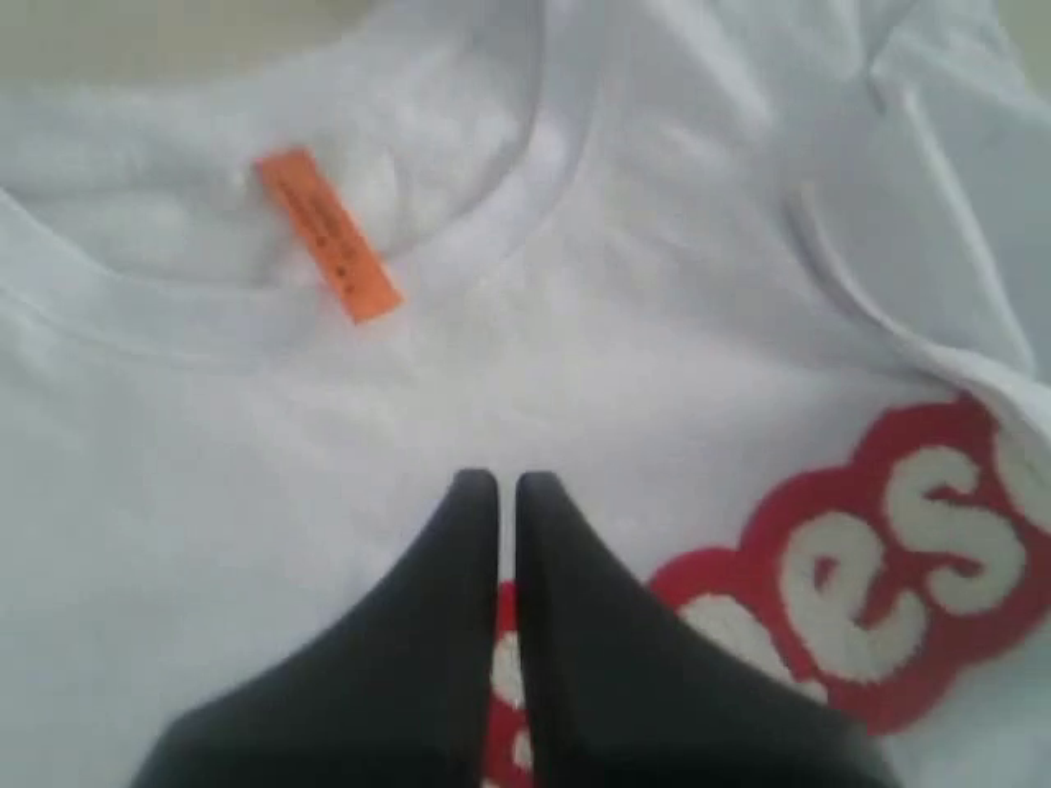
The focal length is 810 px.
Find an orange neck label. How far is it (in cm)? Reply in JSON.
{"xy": [330, 235], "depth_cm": 19.7}
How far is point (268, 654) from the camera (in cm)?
17.5
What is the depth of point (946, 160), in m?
0.259
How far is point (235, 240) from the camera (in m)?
0.197
